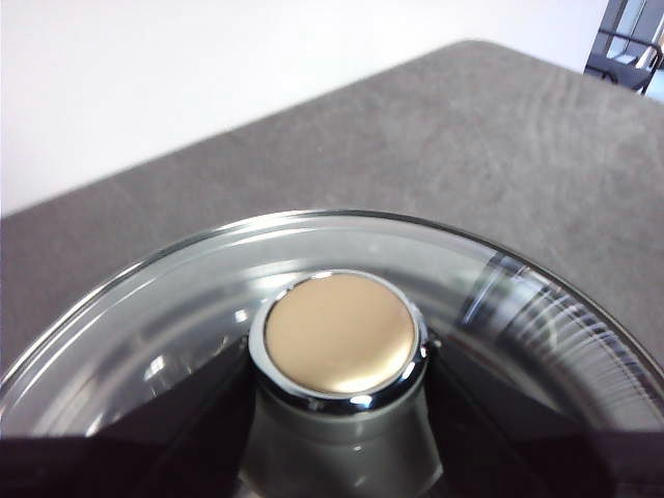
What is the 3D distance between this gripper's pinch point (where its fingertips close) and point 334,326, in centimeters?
2.6

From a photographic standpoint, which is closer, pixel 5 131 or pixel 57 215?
pixel 5 131

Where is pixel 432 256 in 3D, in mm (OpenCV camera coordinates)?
(40, 3, 202)

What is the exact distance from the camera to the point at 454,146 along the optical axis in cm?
61.5

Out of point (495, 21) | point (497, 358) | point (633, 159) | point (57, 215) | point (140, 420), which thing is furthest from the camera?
point (495, 21)

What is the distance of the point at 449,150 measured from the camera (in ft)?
1.997

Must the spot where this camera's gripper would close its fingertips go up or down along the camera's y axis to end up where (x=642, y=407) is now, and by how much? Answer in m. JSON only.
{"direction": "down", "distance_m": 0.022}

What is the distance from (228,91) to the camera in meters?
0.604

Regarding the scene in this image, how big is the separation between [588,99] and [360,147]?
15.02 inches

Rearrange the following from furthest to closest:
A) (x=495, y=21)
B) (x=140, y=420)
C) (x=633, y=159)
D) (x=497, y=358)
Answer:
(x=495, y=21)
(x=633, y=159)
(x=497, y=358)
(x=140, y=420)

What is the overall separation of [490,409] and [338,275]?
50mm

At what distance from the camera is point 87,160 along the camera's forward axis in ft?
1.722

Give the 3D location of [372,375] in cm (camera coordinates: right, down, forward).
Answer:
(0.7, 2.6, 9.8)

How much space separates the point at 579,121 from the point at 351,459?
69.5cm

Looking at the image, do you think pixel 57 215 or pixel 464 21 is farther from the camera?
pixel 464 21

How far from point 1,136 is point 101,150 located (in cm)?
9.6

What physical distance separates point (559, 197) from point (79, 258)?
51.1 centimetres

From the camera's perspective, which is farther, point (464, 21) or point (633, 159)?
point (464, 21)

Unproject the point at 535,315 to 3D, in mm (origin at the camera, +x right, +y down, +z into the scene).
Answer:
(73, 25, 177)

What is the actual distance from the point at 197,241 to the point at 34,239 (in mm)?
361

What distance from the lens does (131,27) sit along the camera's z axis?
48.3cm

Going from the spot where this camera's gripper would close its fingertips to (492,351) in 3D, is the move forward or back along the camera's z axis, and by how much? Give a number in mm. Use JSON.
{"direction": "forward", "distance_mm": 43}

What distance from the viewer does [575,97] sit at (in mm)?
726

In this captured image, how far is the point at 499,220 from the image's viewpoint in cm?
50.8

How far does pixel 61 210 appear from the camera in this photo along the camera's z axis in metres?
0.503

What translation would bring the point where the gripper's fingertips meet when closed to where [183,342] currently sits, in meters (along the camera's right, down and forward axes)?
(-0.059, 0.009, 0.046)

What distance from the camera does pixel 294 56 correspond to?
0.646 metres
